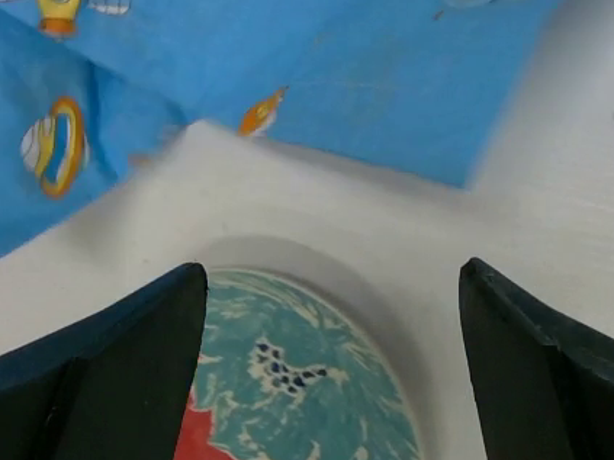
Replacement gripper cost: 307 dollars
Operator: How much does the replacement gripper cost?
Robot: 307 dollars
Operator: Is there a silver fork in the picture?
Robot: No, there is no silver fork in view.
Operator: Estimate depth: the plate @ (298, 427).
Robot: 34.1 centimetres from the camera.
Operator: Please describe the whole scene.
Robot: A blue cloth with small colourful pictures on it lies across the top of a white surface. Below it is a round, plate-like object with a green and red patterned face, partly out of view. Two dark gripper fingers reach in from the lower left and lower right.
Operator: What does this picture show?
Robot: It shows a robot gripper's view of a patterned round object and a printed blue cloth on a white surface.
